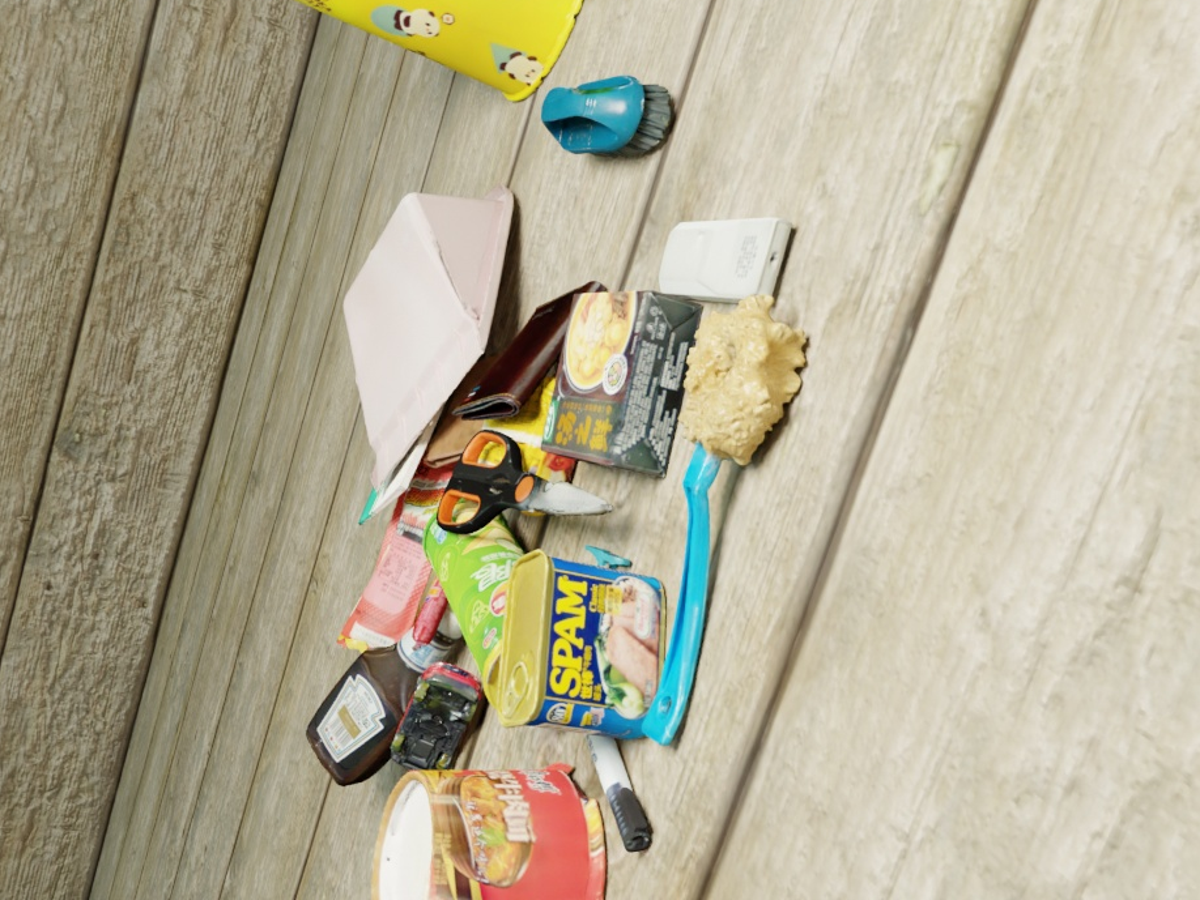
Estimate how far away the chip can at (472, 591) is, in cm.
86.8
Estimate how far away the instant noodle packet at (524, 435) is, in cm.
92.0
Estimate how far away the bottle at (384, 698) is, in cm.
102.2
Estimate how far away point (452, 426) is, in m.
1.04
